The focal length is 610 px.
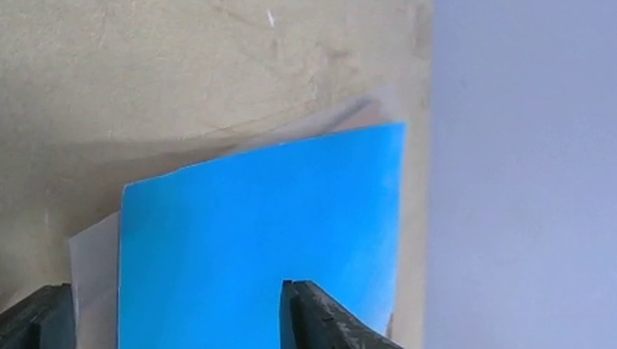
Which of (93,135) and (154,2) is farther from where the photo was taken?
(154,2)

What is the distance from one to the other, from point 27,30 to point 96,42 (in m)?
0.025

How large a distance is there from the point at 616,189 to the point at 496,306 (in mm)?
141

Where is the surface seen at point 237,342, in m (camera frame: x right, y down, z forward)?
(-0.029, 0.067, 0.237)

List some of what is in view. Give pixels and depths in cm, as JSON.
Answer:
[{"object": "pale sheet", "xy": [89, 272], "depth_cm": 16.4}]

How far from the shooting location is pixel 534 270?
0.562 m

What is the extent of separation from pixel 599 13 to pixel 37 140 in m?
0.482

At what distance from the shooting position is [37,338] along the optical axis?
10.5 cm

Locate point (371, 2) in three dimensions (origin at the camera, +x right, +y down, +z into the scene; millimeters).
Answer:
(35, -103, 374)

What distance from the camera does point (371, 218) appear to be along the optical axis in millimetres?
382

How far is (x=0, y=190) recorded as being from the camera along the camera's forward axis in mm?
136

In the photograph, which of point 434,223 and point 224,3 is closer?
point 224,3

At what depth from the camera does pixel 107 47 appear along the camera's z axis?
0.168 meters

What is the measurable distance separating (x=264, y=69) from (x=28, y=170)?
0.428 ft

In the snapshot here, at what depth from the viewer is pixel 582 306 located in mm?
554

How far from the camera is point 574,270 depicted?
551 millimetres

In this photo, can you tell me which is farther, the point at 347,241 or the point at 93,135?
the point at 347,241

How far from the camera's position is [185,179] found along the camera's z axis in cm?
20.0
